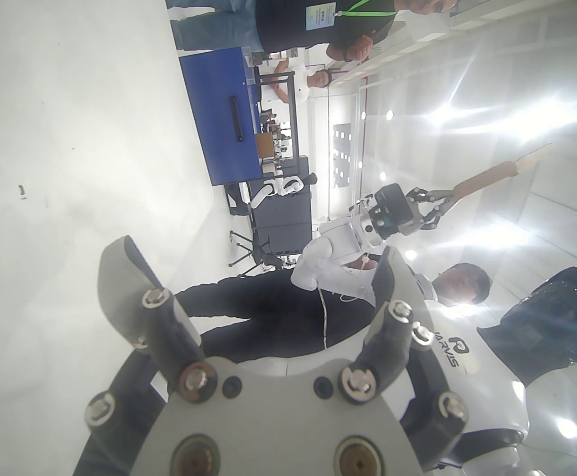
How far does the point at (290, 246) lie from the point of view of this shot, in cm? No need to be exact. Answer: About 492 cm from the camera.
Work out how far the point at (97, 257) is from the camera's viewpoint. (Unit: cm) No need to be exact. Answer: The point at (97, 257) sits about 23 cm away.
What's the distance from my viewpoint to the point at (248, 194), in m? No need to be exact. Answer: It's roughly 3.54 m from the lens.
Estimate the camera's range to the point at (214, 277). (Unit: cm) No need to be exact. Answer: Roughly 247 cm.
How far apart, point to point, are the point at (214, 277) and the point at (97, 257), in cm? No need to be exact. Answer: Approximately 235 cm.
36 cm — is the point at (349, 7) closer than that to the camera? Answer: Nope.
